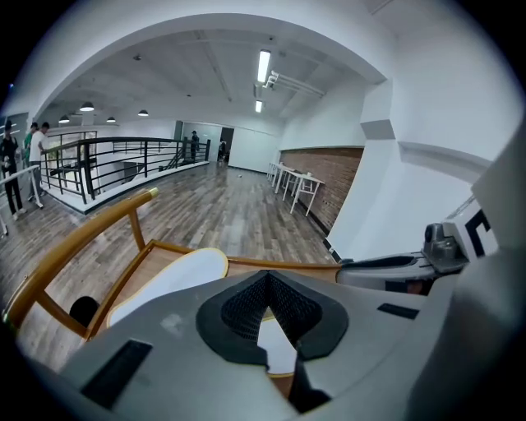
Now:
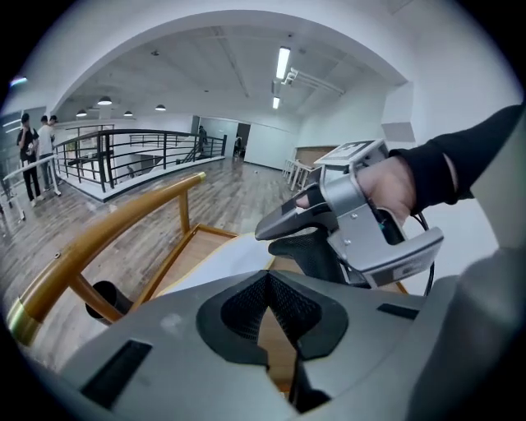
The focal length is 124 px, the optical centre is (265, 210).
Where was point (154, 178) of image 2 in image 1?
[135, 186]
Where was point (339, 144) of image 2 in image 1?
[320, 145]
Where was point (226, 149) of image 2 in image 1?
[210, 154]
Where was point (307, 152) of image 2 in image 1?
[291, 154]
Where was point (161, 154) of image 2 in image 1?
[143, 161]
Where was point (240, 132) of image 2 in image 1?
[224, 137]
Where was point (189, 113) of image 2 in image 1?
[172, 118]
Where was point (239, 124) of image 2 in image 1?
[223, 128]
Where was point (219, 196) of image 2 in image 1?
[201, 202]
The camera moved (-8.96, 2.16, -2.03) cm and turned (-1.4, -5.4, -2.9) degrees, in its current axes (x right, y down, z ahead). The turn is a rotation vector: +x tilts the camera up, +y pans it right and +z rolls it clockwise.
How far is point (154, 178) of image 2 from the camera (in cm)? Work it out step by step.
Same point in image 1: (135, 186)
Lens distortion: too large to triangulate
Depth ≈ 207.7 cm
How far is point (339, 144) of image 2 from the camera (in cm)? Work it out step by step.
Same point in image 1: (320, 145)
Lens distortion: too large to triangulate
Depth ≈ 217.6 cm
